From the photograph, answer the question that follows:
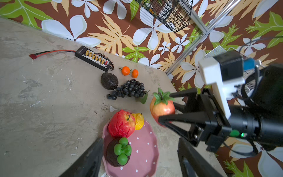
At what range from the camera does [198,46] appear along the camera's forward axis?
75.4cm

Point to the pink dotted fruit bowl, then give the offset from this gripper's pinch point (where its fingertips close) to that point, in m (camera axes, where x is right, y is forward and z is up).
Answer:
(142,147), offset (0.005, 0.227, -0.130)

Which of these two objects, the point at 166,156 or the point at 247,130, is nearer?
the point at 247,130

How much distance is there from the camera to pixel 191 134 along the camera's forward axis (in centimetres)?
17.6

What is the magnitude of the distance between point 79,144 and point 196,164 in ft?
0.89

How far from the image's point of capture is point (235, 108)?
0.18 meters

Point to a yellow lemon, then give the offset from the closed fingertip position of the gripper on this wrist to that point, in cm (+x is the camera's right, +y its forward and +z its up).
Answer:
(138, 121), offset (-0.6, 22.1, -5.0)

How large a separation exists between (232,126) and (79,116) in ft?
1.14

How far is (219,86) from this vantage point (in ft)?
0.47

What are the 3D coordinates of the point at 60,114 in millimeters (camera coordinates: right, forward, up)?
(-209, 260, -65)

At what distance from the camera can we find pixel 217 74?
5.43 inches

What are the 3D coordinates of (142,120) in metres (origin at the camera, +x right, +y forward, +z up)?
(0.007, 0.327, -0.102)

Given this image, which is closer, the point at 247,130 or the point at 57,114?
the point at 247,130

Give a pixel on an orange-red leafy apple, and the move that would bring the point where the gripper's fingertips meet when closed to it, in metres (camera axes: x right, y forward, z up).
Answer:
(162, 107), offset (0.041, 0.094, 0.015)

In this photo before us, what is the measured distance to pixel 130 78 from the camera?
0.52 m

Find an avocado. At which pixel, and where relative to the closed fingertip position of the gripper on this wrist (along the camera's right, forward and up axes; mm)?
(109, 81), offset (-113, 261, 71)

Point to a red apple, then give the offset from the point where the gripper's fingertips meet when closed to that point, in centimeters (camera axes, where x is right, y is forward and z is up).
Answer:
(121, 124), offset (-4.9, 16.1, -3.9)

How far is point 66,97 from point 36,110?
0.07 metres

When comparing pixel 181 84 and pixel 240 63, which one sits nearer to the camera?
pixel 240 63

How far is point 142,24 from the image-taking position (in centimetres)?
53.7

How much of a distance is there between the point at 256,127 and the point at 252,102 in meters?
0.04

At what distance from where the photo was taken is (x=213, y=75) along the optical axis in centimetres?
13.9
